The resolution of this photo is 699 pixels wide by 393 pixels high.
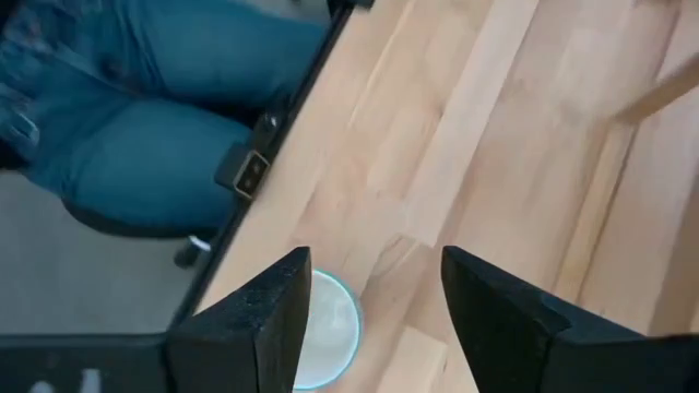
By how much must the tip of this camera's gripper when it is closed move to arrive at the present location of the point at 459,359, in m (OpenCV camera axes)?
(0.092, 0.132, 0.222)

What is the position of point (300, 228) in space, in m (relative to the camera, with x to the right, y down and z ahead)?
(-0.053, 0.032, 0.385)

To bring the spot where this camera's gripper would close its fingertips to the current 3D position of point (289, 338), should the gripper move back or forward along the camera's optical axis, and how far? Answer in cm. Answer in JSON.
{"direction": "back", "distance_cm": 2.8}

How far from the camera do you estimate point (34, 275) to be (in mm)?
979

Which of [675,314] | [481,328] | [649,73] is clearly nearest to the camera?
[481,328]

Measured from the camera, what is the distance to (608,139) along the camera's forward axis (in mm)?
356

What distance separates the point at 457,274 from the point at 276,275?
47 millimetres

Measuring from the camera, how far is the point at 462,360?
13.03 inches

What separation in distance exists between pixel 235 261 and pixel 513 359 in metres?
0.356

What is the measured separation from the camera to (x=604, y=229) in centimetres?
33.8

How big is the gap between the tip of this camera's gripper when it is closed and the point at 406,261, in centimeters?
25.9

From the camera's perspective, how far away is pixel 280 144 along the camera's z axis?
1.341 ft

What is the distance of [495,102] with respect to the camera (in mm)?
384

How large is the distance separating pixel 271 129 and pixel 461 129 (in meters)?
0.207

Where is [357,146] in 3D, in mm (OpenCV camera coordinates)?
(9, -58, 396)

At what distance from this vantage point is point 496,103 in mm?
383

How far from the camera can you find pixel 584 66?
0.378 metres

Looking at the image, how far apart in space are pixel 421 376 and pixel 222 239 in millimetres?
248

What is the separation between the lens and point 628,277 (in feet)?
1.063

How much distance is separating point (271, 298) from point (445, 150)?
338 mm

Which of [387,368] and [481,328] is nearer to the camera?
[481,328]

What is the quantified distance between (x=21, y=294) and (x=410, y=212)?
117.1 cm

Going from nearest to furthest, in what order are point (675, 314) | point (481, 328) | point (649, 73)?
point (481, 328) < point (675, 314) < point (649, 73)

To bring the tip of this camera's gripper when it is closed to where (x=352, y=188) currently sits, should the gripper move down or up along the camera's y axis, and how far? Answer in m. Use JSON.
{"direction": "up", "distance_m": 0.030}

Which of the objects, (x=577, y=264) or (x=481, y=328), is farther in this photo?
(x=577, y=264)

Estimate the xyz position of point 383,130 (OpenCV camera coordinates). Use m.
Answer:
(0.038, -0.076, 0.396)

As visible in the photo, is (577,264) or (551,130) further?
(551,130)
